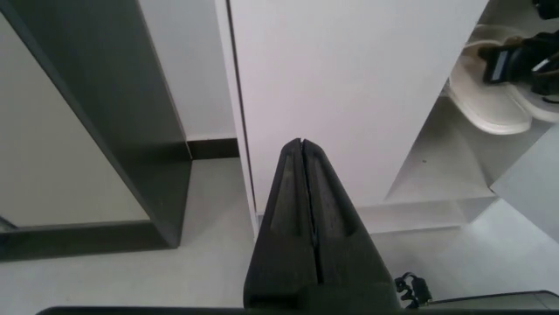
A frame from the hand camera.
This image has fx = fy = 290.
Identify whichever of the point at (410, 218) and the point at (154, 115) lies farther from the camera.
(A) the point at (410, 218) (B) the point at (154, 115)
A
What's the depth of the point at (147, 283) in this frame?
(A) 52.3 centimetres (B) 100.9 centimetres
A
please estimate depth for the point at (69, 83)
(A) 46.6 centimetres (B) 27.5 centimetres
B
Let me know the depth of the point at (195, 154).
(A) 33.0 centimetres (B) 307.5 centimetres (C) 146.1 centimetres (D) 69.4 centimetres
D
